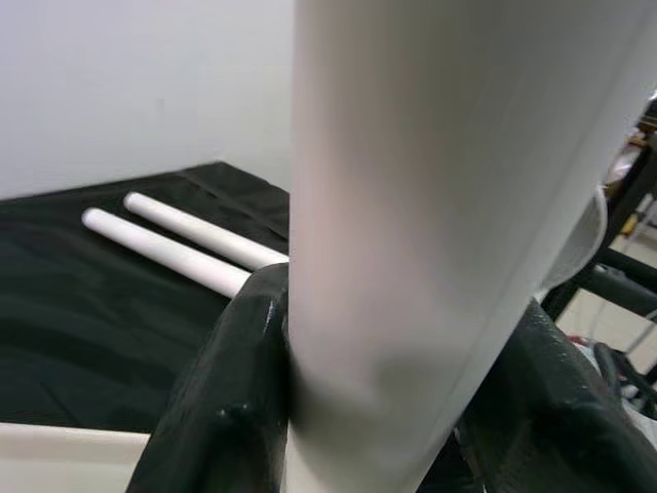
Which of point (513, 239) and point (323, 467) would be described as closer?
point (513, 239)

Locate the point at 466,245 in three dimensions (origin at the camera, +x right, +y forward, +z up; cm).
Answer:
(1.7, 5.3, 0.0)

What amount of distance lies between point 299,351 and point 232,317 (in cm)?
1.3

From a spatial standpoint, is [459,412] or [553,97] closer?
[553,97]

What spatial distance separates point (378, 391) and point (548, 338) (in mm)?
27

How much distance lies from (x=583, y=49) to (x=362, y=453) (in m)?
0.062

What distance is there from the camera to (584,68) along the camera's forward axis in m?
0.040

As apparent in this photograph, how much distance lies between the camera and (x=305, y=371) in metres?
0.063

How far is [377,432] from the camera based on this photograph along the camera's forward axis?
0.064m

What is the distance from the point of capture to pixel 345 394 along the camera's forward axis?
0.061m

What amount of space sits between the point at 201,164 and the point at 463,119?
33.03 inches

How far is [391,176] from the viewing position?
0.050 meters

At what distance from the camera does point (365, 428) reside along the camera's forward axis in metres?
0.064

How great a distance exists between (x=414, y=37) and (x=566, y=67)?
0.58 inches

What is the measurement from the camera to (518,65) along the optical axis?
4.0 cm

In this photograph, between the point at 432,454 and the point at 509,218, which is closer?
the point at 509,218

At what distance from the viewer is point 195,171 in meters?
0.822

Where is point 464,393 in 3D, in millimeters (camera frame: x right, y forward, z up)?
(19, 61, -21)

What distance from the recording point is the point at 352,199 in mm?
54

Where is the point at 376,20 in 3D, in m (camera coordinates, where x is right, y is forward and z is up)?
(0.004, 0.041, 0.022)
